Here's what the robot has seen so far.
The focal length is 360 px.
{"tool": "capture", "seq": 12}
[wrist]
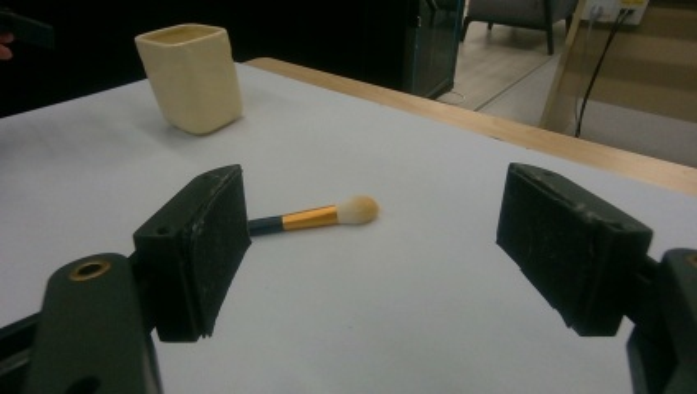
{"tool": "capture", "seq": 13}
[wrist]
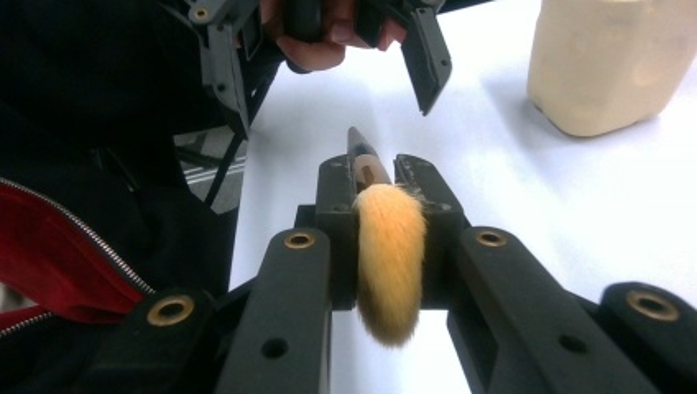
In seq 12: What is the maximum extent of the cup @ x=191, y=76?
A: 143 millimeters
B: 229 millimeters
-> A: 143 millimeters
